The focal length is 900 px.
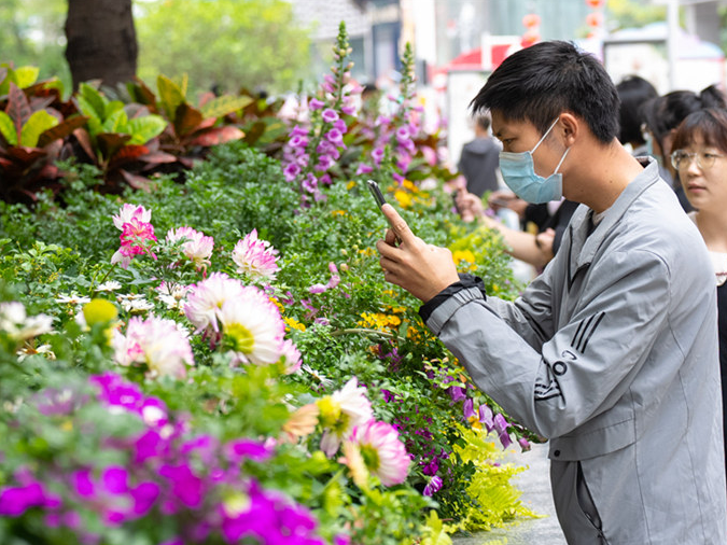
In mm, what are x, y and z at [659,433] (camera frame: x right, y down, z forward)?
(619, 336, 1884)

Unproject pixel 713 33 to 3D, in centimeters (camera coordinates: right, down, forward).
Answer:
(2040, -1390, 5255)

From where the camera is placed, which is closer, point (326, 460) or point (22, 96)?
point (326, 460)

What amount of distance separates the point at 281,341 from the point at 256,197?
2.01m

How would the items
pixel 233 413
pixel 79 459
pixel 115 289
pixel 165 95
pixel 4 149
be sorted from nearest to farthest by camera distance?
pixel 79 459 < pixel 233 413 < pixel 115 289 < pixel 4 149 < pixel 165 95

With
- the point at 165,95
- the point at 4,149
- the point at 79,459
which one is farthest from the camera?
the point at 165,95

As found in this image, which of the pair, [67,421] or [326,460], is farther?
[326,460]

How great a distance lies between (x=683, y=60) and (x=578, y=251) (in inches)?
646

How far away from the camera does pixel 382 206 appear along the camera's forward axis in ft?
6.60

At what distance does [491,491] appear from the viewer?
2.73 meters

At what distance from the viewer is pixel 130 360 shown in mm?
1281

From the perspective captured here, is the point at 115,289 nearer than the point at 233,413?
No

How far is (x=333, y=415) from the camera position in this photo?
1.41 m

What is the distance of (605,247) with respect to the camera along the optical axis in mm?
1962

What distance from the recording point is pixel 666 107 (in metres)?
4.06

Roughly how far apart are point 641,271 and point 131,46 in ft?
15.0

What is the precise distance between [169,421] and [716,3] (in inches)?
2309

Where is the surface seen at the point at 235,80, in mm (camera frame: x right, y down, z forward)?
(-6314, -9473, 44591)

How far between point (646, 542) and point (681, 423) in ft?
0.84

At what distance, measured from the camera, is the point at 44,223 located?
11.7 ft

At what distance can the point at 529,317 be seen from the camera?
236 centimetres

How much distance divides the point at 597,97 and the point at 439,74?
2399cm

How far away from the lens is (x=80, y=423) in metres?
0.95
